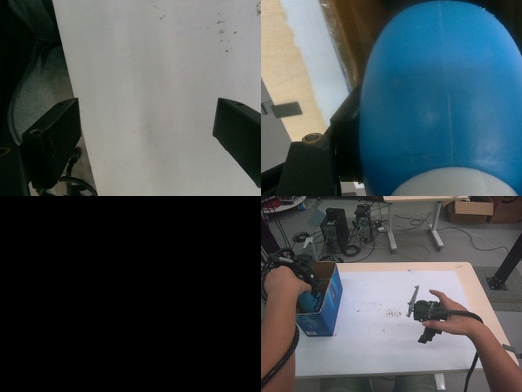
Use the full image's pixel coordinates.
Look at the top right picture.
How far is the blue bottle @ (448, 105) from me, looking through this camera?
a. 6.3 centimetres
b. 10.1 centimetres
a.

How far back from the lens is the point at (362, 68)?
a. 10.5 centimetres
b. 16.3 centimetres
a.

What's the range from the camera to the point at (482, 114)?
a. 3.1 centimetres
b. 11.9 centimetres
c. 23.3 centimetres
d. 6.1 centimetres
d.

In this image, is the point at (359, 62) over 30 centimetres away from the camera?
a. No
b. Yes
a.

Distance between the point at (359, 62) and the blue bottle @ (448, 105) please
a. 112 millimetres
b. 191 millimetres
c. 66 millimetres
c.

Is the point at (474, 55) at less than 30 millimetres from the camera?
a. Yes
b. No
b.

